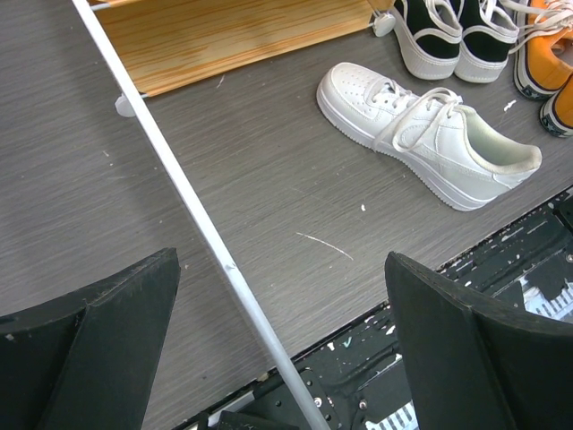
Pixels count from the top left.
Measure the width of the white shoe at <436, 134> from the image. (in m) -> 0.109 meters
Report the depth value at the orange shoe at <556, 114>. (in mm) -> 514 millimeters
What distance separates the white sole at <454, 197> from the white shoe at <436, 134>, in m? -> 0.099 meters
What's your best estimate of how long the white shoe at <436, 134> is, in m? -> 0.266 meters
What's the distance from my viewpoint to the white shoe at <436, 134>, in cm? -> 40.6 centimeters
